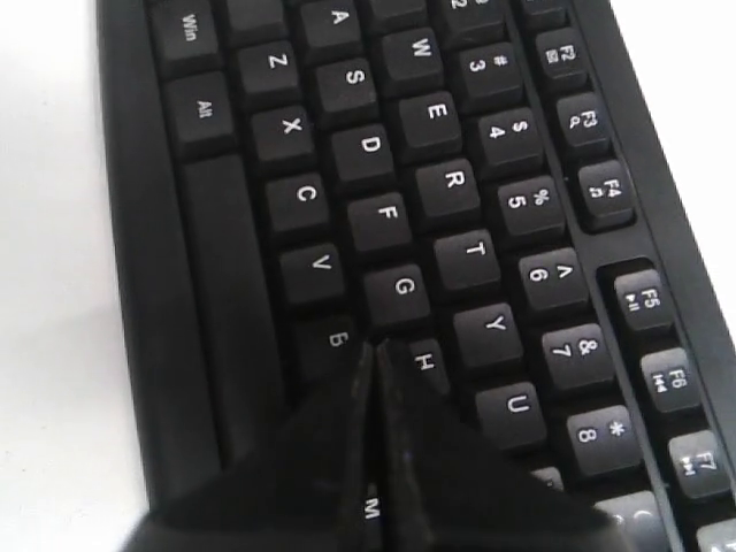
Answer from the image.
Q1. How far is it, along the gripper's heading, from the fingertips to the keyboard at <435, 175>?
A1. Close to 4.1 cm.

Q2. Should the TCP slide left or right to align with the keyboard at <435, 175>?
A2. I'm going with right.

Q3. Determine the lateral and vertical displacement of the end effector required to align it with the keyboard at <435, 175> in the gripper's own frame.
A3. Move 1.6 cm to the right and 4.2 cm up.

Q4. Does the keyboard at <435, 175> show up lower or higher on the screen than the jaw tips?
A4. The keyboard at <435, 175> is higher in the shot.

